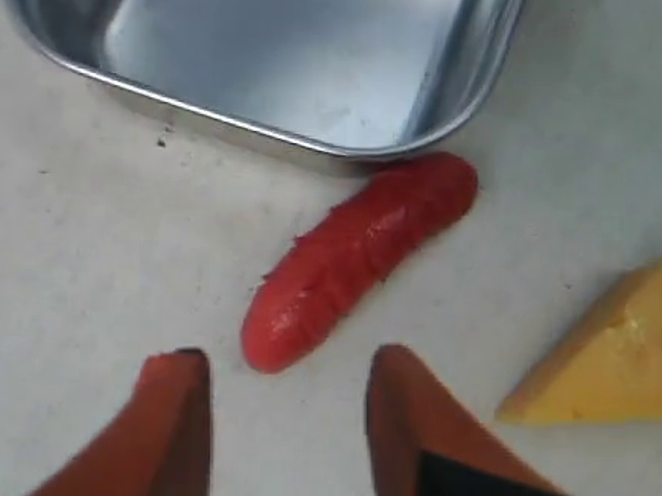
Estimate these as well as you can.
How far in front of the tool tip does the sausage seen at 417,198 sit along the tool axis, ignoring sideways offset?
12.1 centimeters.
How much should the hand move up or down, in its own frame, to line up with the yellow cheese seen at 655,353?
Down: 4.1 centimeters.
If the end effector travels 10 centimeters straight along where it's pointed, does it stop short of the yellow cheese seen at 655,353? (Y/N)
N.
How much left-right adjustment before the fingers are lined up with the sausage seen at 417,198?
Right: 4.1 centimeters.
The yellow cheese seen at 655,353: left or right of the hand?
Right.
